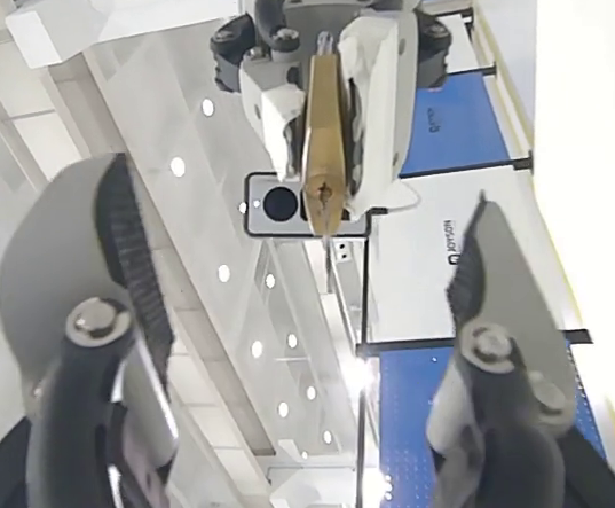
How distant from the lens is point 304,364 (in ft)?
18.190

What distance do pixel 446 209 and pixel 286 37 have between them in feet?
11.596

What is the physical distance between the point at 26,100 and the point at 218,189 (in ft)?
6.806

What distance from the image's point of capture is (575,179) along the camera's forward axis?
1.904ft

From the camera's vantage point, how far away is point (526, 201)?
349.9cm

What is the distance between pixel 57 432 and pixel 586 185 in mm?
574

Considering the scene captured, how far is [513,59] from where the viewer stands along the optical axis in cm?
389.1

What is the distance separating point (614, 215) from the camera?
1.573 ft

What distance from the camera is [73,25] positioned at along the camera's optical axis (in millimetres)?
3560

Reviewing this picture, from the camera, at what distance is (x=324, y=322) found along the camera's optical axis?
5.450m

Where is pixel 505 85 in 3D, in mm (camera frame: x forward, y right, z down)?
(4315, 1603, -1358)

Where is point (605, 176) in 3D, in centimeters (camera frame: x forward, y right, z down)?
(49.0, 27.2, -7.1)

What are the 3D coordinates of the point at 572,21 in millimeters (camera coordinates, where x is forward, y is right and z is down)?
(519, 263, -229)

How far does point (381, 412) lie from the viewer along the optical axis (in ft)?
8.574

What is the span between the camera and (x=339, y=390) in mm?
5586
